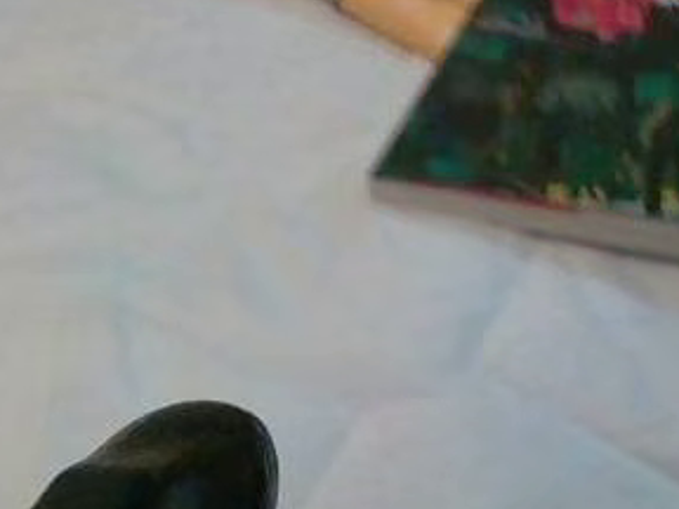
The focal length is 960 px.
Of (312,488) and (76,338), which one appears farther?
(76,338)

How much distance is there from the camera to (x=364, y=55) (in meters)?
0.38

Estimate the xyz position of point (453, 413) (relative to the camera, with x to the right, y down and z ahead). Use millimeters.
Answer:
(32, 44, 262)

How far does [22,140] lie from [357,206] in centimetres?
14.9

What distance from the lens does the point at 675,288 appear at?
0.890 ft

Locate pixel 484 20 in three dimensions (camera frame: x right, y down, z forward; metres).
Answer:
(0.053, -0.084, 0.351)

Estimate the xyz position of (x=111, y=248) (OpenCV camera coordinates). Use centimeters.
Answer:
(-7.3, -0.1, 33.1)

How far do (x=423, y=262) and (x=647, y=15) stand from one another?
12.4 cm

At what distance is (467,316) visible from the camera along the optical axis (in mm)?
278

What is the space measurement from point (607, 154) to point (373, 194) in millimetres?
76

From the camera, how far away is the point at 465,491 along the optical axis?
251 mm

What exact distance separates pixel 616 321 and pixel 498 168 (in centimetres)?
6.3

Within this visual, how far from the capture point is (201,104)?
1.247 ft

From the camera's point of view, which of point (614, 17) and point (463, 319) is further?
point (614, 17)

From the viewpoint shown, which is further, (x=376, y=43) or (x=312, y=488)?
(x=376, y=43)

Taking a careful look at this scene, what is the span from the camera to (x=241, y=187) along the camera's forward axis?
33.7 centimetres

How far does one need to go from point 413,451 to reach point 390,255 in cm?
6.6

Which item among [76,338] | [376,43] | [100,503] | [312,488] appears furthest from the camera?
[376,43]

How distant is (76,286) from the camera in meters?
0.32

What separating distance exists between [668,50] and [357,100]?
11.1 cm

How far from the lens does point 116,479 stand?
0.08 meters

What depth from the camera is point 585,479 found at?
0.25 meters

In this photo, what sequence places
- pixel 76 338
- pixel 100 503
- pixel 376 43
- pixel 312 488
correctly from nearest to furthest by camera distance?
pixel 100 503 < pixel 312 488 < pixel 76 338 < pixel 376 43
